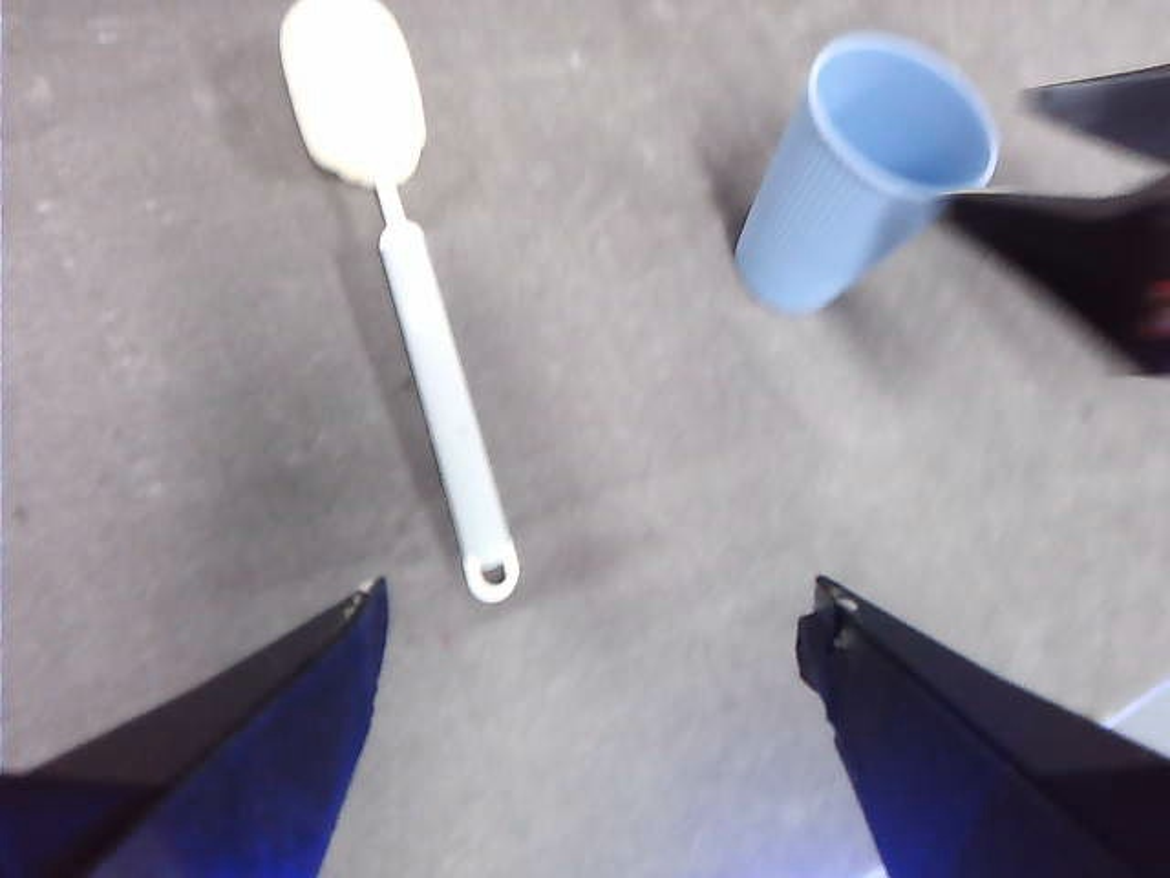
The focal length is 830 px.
Q: If you widened the canvas to add room next to the cup near column 891, row 132 on the side away from the brush handle near column 457, row 439, which edge would you extend, right or left?
A: right
Q: When the brush handle near column 457, row 439 and the cup near column 891, row 132 are slid together sideways, which edge of the brush handle near column 457, row 439 makes contact, right or left?
A: right
